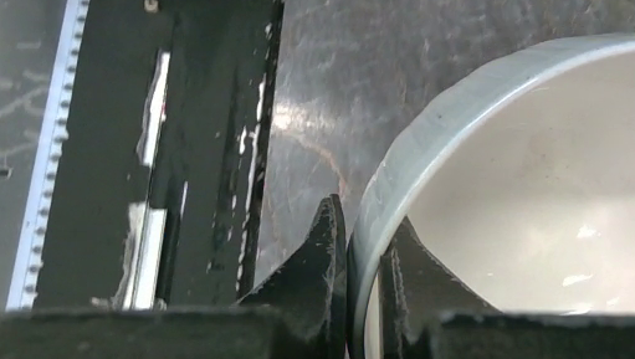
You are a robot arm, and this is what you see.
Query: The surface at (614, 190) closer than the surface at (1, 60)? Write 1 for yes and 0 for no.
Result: 1
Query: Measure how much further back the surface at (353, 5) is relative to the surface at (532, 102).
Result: 209mm.
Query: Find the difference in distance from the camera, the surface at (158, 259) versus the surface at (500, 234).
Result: 164mm.
